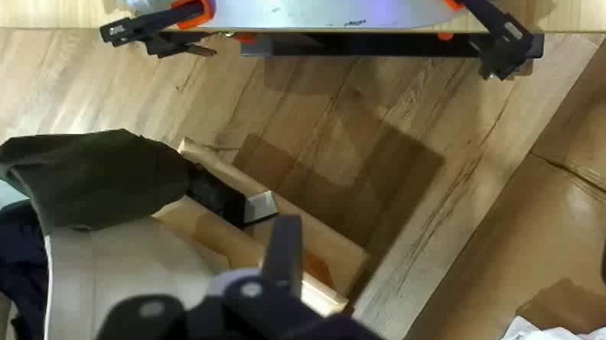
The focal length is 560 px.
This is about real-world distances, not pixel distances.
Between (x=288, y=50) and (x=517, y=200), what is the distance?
61.6cm

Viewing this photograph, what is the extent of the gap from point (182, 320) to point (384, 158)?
1.246 metres

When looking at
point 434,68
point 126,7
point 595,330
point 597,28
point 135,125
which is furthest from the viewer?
point 135,125

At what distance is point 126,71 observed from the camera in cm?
147.1

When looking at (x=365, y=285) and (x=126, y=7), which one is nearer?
(x=126, y=7)

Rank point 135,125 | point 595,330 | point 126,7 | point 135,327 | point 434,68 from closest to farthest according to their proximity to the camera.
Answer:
point 135,327
point 126,7
point 595,330
point 434,68
point 135,125

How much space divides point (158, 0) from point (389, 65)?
0.811 metres

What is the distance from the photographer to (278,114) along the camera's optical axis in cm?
138.6

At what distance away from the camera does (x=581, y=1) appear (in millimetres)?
517

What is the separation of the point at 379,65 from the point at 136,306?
1.256m

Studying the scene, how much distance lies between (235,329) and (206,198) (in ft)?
3.629

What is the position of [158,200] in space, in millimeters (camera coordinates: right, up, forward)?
(-199, -43, 798)

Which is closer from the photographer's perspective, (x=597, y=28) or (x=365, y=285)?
(x=597, y=28)

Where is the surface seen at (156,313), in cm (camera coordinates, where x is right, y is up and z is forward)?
(-2.8, -2.7, 10.8)

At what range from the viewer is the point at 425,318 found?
46.87 inches

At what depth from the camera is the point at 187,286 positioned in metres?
0.830

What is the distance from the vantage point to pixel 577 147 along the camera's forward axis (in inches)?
33.08

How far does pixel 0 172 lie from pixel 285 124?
2.508ft

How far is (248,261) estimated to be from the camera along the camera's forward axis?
3.096ft

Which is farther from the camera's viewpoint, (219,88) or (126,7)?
(219,88)

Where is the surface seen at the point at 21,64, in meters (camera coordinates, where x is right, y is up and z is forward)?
(-0.729, 0.274, 1.542)

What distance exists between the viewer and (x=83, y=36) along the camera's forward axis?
1.491 metres

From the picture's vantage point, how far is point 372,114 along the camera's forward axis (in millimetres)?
1332
